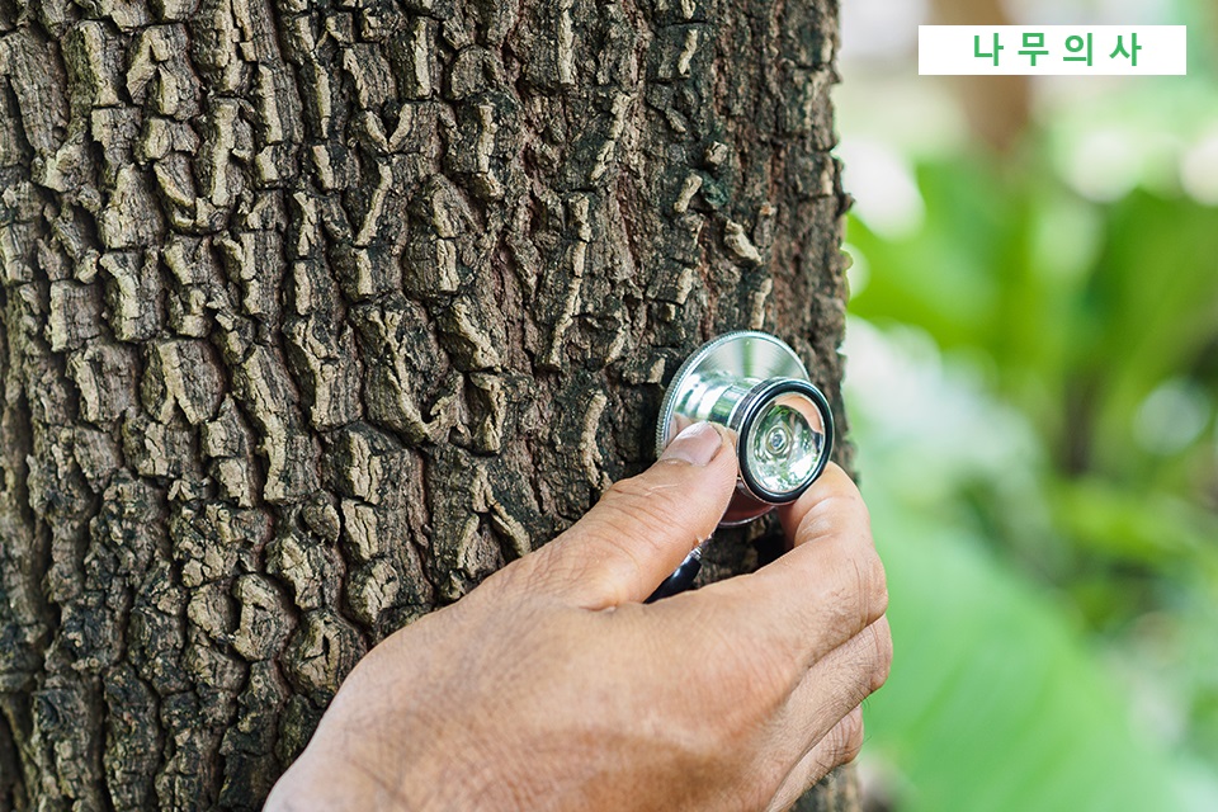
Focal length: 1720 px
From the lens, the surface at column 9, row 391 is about 41.1 cm away.
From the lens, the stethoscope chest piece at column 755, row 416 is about 40.5 cm away.
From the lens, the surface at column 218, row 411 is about 40.2 cm away.
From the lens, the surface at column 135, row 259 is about 39.5 cm away.
